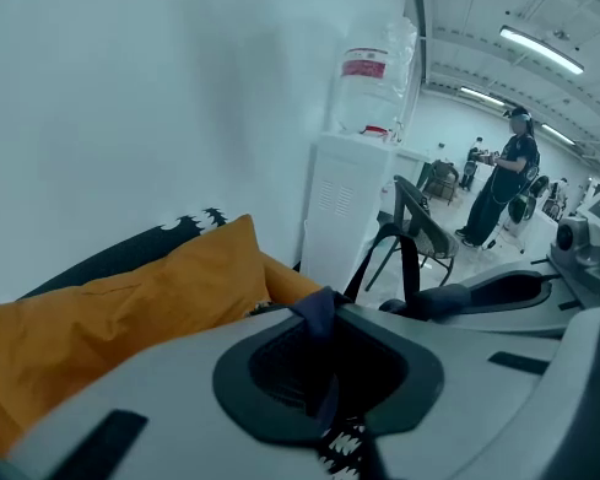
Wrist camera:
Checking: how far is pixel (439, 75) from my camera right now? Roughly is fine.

I'd estimate 257 centimetres.

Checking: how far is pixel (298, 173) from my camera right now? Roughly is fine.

I'd estimate 71 centimetres.

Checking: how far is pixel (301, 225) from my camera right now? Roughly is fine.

I'd estimate 90 centimetres.

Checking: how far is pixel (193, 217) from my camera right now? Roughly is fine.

I'd estimate 40 centimetres.

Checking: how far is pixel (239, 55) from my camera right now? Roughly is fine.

I'd estimate 30 centimetres.

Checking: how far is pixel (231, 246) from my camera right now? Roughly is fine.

I'd estimate 36 centimetres.

